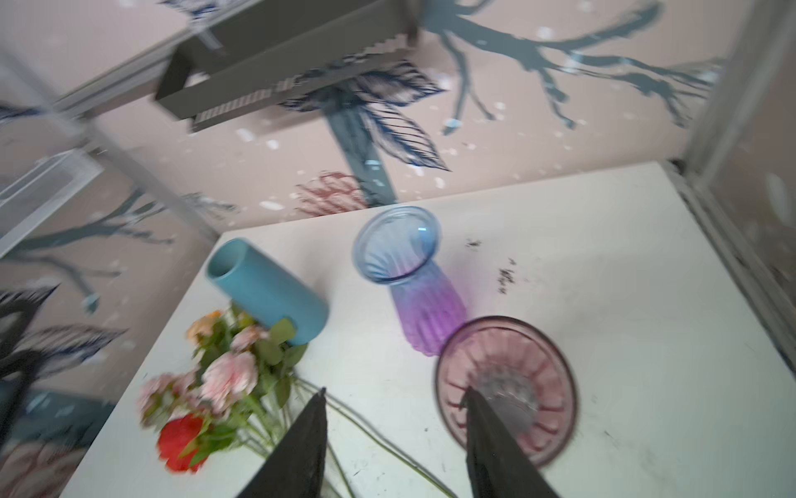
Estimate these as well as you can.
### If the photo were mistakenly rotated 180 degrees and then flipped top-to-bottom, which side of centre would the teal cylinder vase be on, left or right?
right

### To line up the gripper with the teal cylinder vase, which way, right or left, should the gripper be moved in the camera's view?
left

